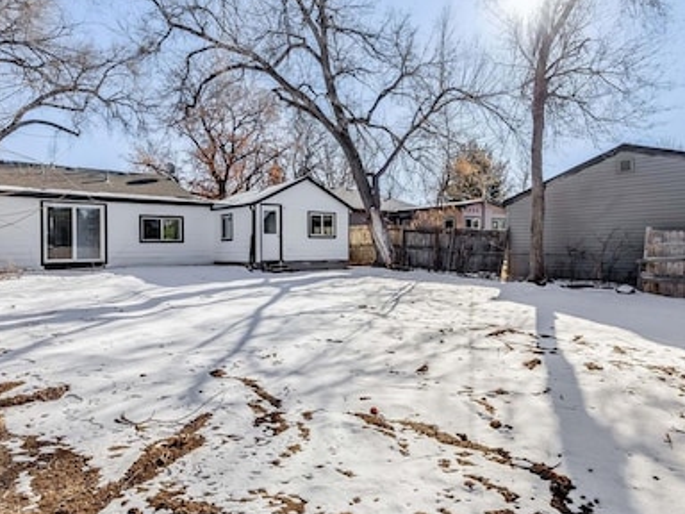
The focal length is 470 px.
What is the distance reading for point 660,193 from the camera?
41.5 ft

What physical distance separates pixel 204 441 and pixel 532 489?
1.84 meters

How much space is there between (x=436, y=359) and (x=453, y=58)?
1373 centimetres

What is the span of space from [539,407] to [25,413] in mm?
3593

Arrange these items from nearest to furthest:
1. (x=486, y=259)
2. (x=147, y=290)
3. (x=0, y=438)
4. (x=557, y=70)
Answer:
(x=0, y=438), (x=147, y=290), (x=557, y=70), (x=486, y=259)

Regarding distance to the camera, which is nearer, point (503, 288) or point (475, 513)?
point (475, 513)

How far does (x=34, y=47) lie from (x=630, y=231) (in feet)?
48.4

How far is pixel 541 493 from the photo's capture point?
2288 mm

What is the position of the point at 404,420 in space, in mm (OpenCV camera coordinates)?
(421, 1089, 3168)

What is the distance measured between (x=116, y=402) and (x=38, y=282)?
8433mm

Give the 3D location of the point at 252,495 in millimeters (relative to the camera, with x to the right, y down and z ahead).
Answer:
(-416, 1112, 2250)

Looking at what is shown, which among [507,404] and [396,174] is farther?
[396,174]

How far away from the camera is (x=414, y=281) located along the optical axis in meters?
12.5

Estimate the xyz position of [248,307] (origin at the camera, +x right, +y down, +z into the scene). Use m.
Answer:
(-1.46, 0.79, 7.51)

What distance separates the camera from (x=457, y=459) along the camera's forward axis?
2618mm

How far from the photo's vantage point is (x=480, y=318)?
280 inches

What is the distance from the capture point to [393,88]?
54.3 feet

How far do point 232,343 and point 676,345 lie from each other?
17.3ft

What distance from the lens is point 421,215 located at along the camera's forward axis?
27139 millimetres

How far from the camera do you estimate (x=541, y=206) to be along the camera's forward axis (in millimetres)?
12609

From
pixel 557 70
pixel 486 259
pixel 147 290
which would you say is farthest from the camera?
pixel 486 259

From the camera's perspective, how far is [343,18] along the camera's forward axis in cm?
1603
